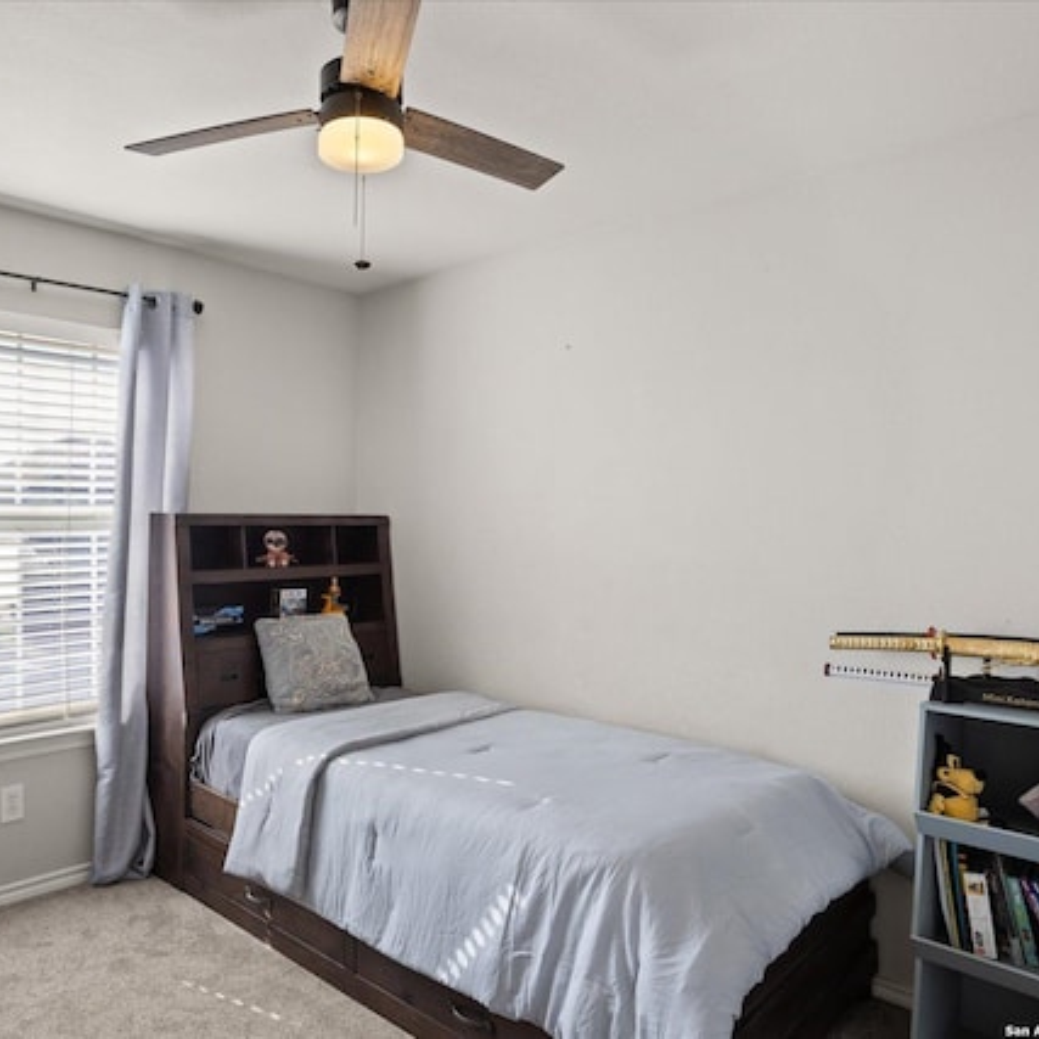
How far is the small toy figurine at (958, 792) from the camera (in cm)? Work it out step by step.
Opposite edges: (957, 754), (957, 819)
Actual size ≈ 16.2 cm
Size in the image = 819 - 754 = 65 px
Focal length ≈ 870 px
Distance from the camera = focal length · actual size / size in the image = 870 · 16.2 / 65 = 216.8 cm
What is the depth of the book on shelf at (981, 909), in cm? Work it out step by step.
Opposite edges: (974, 869), (985, 958)
Actual size ≈ 21.4 cm
Size in the image = √((985 - 974)² + (958 - 869)²) = 90 px
Distance from the camera = focal length · actual size / size in the image = 870 · 21.4 / 90 = 206.9 cm
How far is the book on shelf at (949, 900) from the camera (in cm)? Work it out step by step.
Opposite edges: (944, 839), (954, 947)
Actual size ≈ 26.6 cm
Size in the image = √((954 - 944)² + (947 - 839)²) = 108 px
Distance from the camera = focal length · actual size / size in the image = 870 · 26.6 / 108 = 214.3 cm
